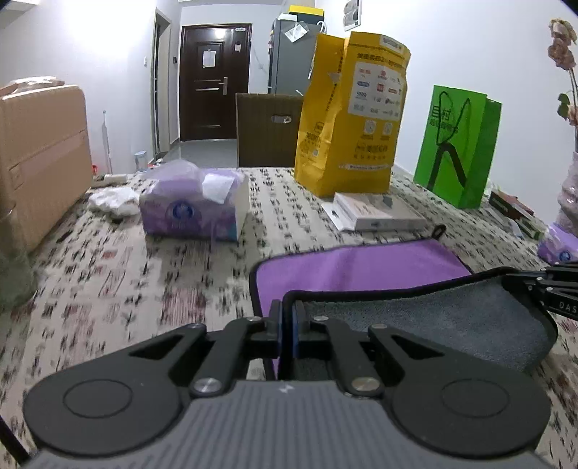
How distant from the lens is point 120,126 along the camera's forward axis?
2.049 m

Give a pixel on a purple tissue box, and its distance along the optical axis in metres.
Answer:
(192, 213), 0.311 metres

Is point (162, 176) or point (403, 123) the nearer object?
point (162, 176)

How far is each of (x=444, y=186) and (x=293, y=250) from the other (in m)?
0.441

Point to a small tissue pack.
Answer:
(558,249)

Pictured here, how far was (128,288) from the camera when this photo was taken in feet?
0.801

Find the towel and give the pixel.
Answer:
[361,267]

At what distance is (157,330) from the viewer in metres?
0.208

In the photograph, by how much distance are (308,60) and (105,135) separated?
2243 mm

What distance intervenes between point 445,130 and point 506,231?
269 mm

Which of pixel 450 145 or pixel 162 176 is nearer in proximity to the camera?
pixel 162 176

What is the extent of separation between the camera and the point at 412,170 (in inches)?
50.67

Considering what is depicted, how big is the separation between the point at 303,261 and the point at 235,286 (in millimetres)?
82

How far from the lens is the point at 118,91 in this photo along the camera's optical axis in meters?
1.863

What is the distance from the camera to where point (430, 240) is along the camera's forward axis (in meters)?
0.363

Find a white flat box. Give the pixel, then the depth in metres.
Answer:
(376, 217), 0.377 metres

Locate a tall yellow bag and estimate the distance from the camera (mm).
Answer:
[350, 115], 396 mm

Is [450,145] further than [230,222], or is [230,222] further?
[450,145]

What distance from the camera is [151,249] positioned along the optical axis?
307 millimetres

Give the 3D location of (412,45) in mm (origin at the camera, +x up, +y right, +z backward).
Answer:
(1059, 671, -1061)

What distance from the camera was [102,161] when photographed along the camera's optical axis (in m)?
2.148

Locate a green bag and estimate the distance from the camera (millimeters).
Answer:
[459,144], 484 millimeters

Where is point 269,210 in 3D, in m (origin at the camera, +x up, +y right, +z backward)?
(0.048, -0.029, -0.422)
